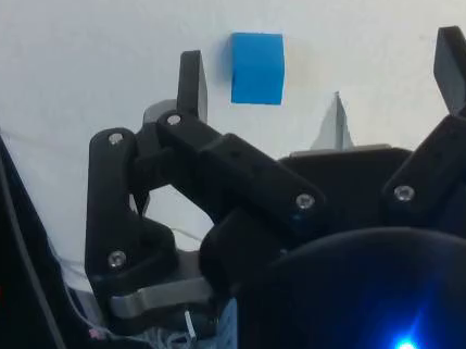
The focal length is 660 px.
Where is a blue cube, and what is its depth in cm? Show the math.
Pixel: (256, 52)
Endpoints: (257, 34), (257, 103)
Span in the image = 103 - 34 = 69 px
Physical span ~ 6.7 cm
Depth = focal length * physical span / span in the image = 660 * 6.7 / 69 = 64.1 cm
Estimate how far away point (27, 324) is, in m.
1.136
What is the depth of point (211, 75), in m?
0.679
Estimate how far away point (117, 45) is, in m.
0.652
